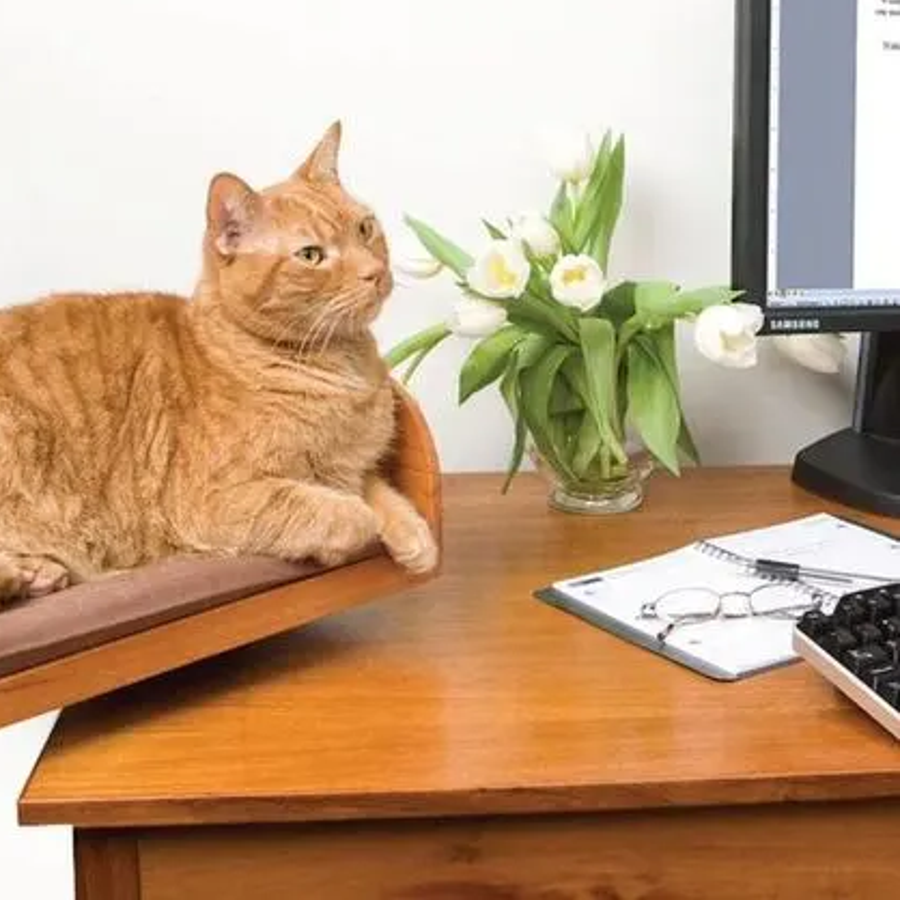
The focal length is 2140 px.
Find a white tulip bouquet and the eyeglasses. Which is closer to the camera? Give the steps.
White tulip bouquet: at (575, 328), depth ~ 191.5 cm
Eyeglasses: at (728, 606), depth ~ 167.0 cm
Depths: 167.0 < 191.5
Closer: eyeglasses
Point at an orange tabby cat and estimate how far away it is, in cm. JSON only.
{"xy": [113, 423], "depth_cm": 169.8}
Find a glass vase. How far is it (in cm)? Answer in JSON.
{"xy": [597, 485], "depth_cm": 194.7}
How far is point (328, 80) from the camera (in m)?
2.091
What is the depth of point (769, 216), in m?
1.916
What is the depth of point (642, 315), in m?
1.908
